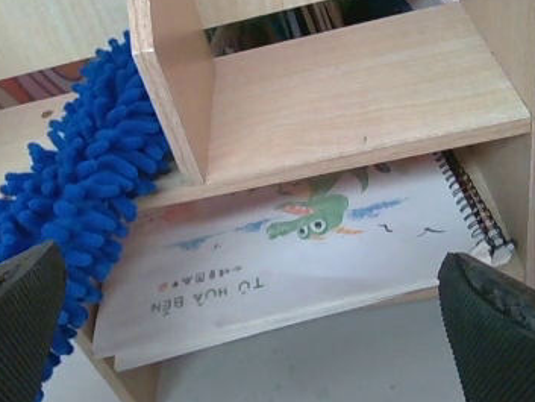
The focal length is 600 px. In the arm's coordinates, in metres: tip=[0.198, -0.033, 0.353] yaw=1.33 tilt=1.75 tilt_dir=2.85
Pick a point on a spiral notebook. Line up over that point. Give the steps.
Spiral notebook: pixel (214, 272)
Where the gripper would land: below the image
Gap right in the image: about -0.087 m
Gap up in the image: about 0.200 m
Image right, in the arm's axes = (cos(yaw), sin(yaw)) = (cos(1.33), sin(1.33)) = (0.238, 0.971)
Image up, in the arm's axes = (-sin(yaw), cos(yaw)) = (-0.971, 0.238)
Move = gap right * image right + gap up * image up = -0.087 * (0.238, 0.971) + 0.200 * (-0.971, 0.238) = (-0.215, -0.037) m
Goal = tip + move = (0.198, -0.033) + (-0.215, -0.037) = (-0.017, -0.070) m
Length of the move = sqrt((-0.215)^2 + (-0.037)^2) = 0.218 m
Lined up before moving (within 0.02 m)? 0.218 >= 0.02, so no
